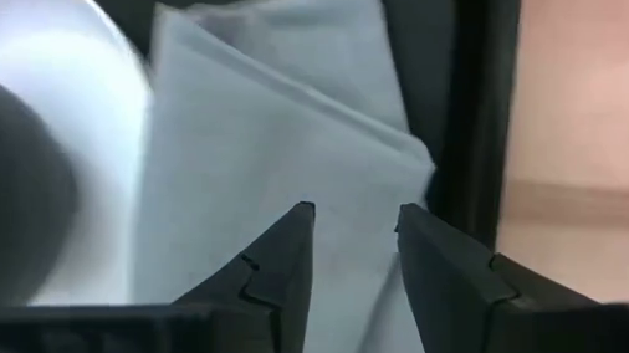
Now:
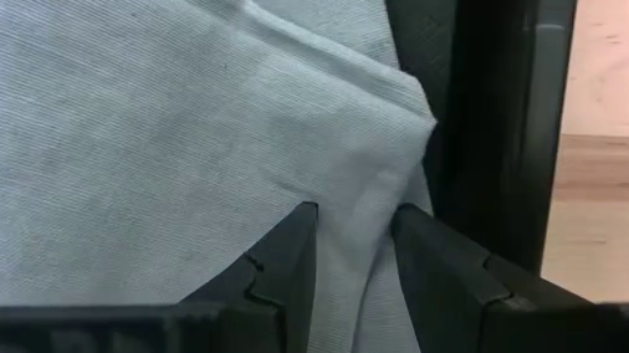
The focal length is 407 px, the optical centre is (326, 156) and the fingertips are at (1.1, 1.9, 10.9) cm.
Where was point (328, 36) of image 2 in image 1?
[364, 112]
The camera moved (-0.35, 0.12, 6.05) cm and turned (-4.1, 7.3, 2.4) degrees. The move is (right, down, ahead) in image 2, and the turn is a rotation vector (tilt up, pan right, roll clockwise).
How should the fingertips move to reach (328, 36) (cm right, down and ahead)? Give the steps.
Match in image 1: (364, 112)
Lens distortion: small
Without the rotation = (364, 112) rotated by (4.1, -7.3, -2.4) degrees = (310, 82)
Shift in y = 82 - 36 = 46 px
Pixels from centre = 82 - 156 = -74 px
Depth = (focal length * move down - pixels from centre * move ahead) / shift = (407 * 0.12 - (-74) * 6.05) / 46 = (48.84 - (-447.7)) / 46 = 496.54 / 46 = 10.8 cm
Right of the camera = (x - centre x) * depth / focal length = (328 - 326) * 10.8 / 407 = 0.1 cm
Down from the camera = (y - centre y) * depth / focal length = (36 - 156) * 10.8 / 407 = -3.2 cm
Offset = (right, down, depth) - fingertips = (0.1, -3.2, 10.8) - (1.1, 1.9, 10.9) = (-1.0, -5.1, -0.1) cm
Is that point where the fingertips would close? no
